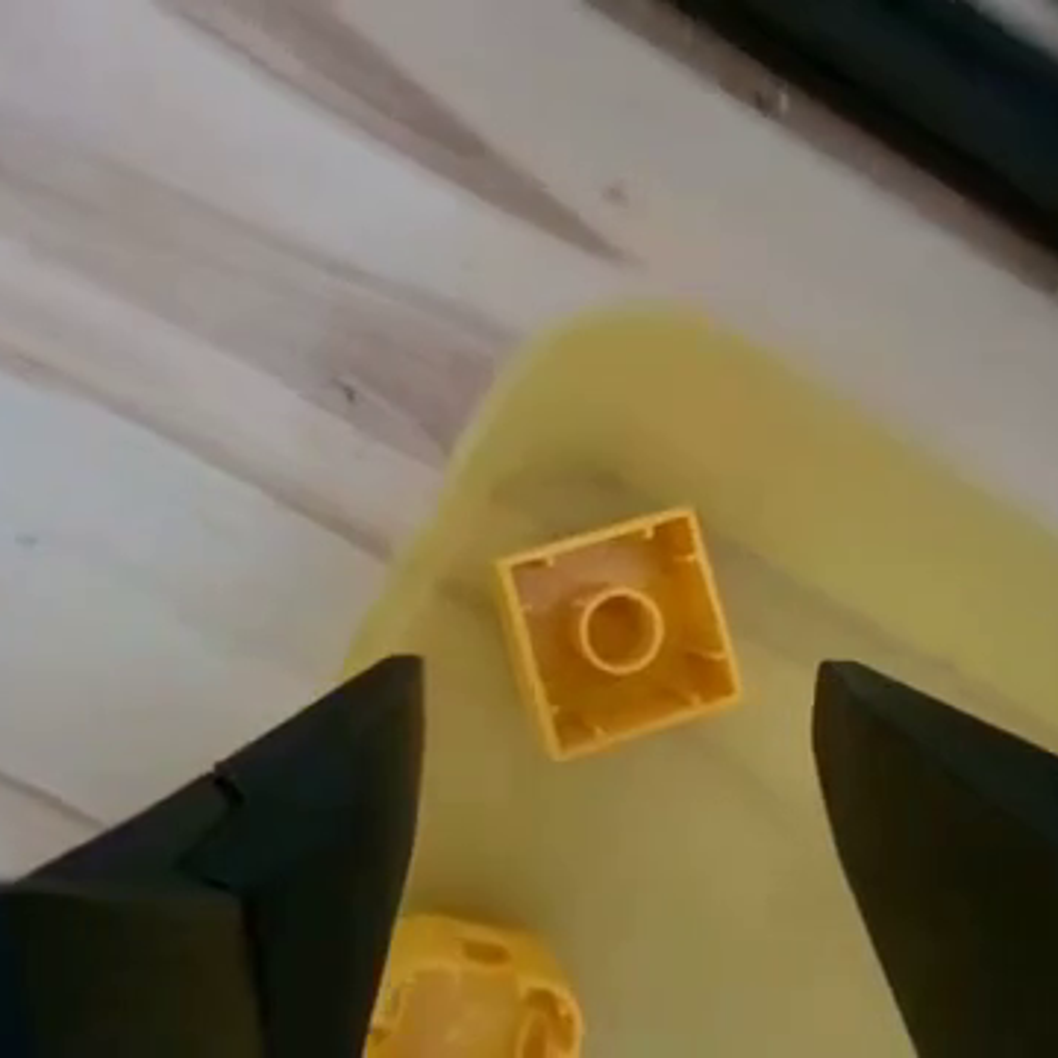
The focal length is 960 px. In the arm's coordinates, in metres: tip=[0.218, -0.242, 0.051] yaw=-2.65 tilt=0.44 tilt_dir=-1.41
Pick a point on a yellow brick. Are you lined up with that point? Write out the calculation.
Yellow brick: pixel (615, 636)
Going straight down, the gripper lands at: (556, 666)
Offset right in the image ≈ 0.010 m
Offset up in the image ≈ 0.005 m
Image right, in the arm's axes = (cos(yaw), sin(yaw)) = (cos(-2.65), sin(-2.65)) = (-0.882, -0.472)
Image up, in the arm's axes = (-sin(yaw), cos(yaw)) = (0.472, -0.882)
Move = offset right · image right + offset up · image up = 0.010 · (-0.882, -0.472) + 0.005 · (0.472, -0.882) = (-0.006, -0.009) m
Goal = tip + move = (0.218, -0.242) + (-0.006, -0.009) = (0.212, -0.251) m
Distance to move = √((-0.006)² + (-0.009)²) = 0.011 m
Lined up (within 0.02 m)? 0.011 < 0.02, so yes
